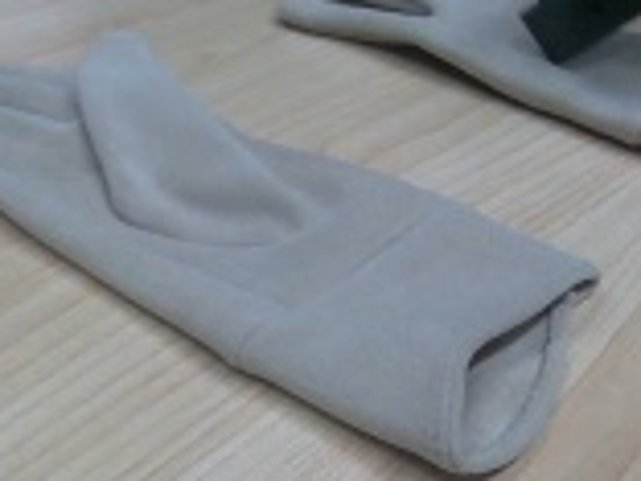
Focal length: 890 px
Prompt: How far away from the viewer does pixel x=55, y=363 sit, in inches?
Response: 8.0 inches

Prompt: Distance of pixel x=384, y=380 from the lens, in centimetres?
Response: 19.9 centimetres

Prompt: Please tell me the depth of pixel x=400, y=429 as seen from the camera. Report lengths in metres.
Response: 0.184 metres

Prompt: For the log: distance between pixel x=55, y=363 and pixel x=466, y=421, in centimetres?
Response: 9.4 centimetres

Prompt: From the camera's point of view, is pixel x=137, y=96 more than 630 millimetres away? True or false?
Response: false

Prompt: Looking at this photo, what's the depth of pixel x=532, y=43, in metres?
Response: 0.350 metres

